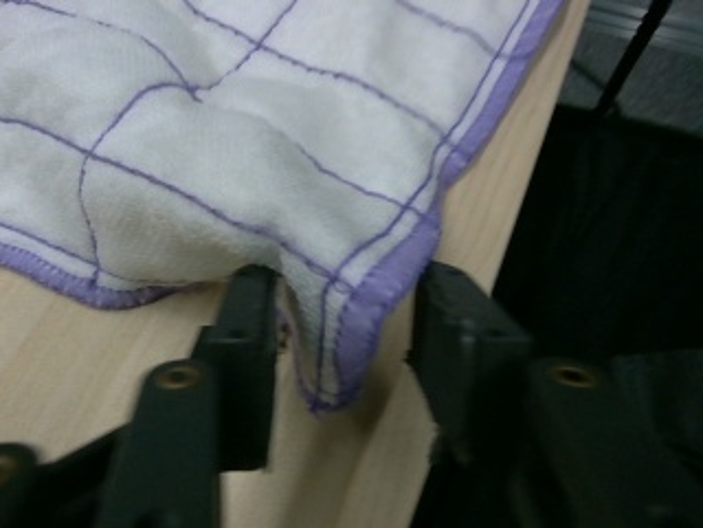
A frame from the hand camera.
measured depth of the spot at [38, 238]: 130 mm
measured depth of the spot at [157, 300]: 129 mm
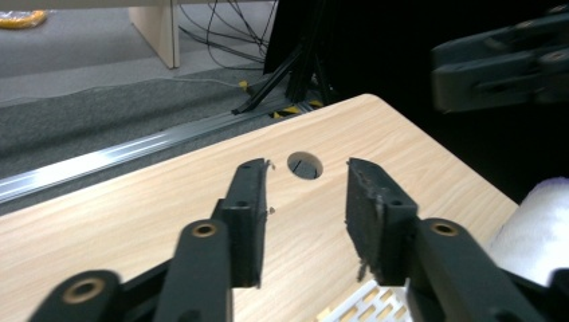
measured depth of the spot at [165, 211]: 297 mm
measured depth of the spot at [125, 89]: 1327 mm
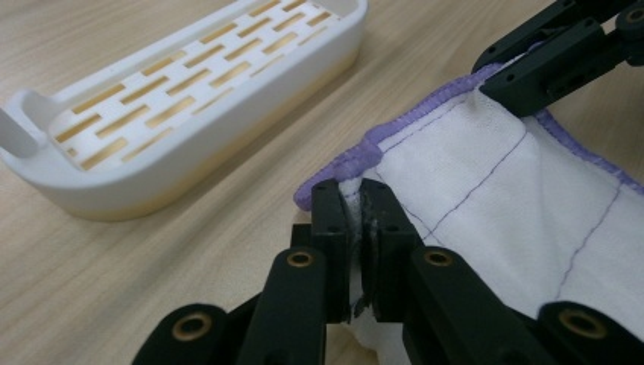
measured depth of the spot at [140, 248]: 116 mm
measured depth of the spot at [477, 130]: 136 mm
